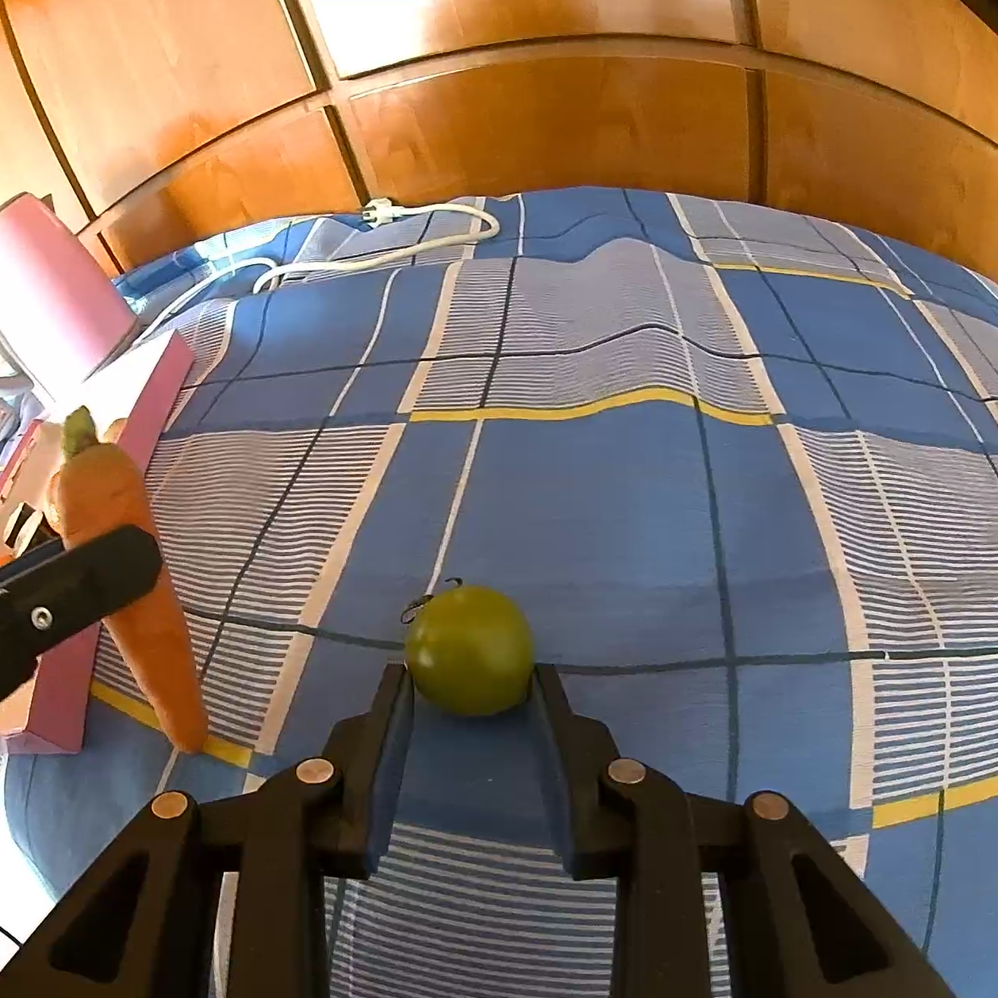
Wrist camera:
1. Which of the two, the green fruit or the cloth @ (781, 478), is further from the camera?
cloth
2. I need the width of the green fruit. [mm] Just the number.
31
